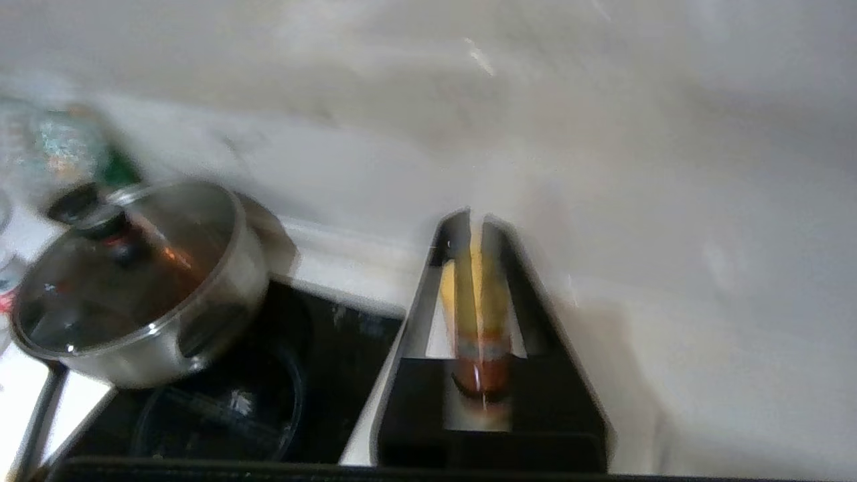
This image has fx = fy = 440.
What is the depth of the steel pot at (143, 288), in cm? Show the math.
Actual size ≈ 20.1 cm
Opposite edges: (81, 219), (210, 363)
Apparent size = √((210 - 81)² + (363 - 219)²) = 193 px
Distance = focal length × actual size / apparent size = 440 × 20.1 / 193 = 45.8 cm
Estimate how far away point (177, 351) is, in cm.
44.9
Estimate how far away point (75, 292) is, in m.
0.48
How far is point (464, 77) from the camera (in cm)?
34.4
